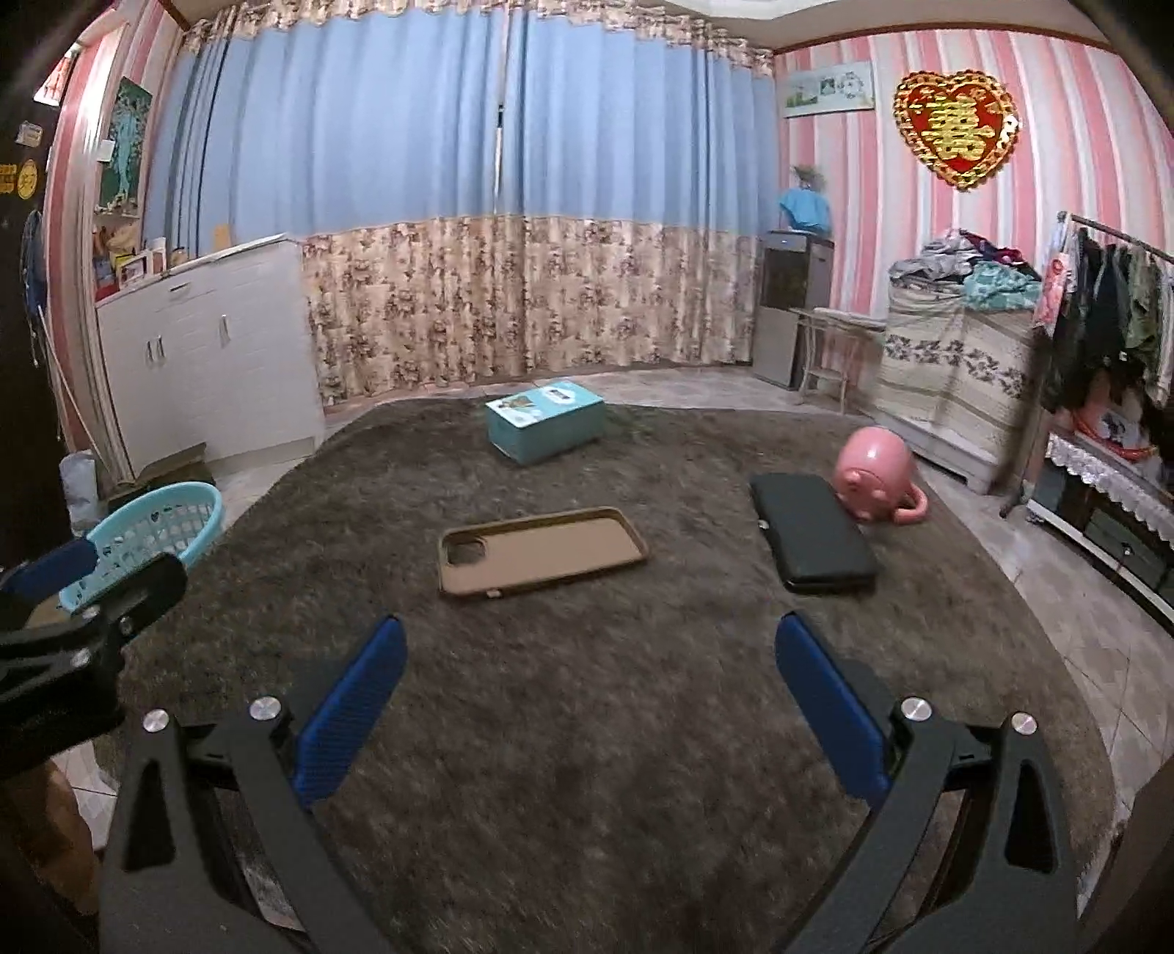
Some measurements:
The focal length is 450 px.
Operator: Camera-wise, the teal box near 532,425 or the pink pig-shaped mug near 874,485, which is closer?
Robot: The pink pig-shaped mug
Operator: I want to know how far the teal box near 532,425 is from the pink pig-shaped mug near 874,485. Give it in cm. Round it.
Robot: 33 centimeters
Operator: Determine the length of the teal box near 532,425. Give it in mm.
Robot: 129 millimeters
